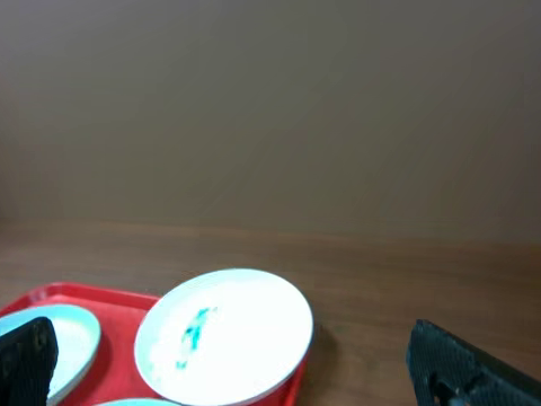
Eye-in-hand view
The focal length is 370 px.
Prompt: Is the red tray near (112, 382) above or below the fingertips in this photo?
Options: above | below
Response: below

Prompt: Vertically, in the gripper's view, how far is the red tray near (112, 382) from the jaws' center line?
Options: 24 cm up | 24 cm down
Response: 24 cm down

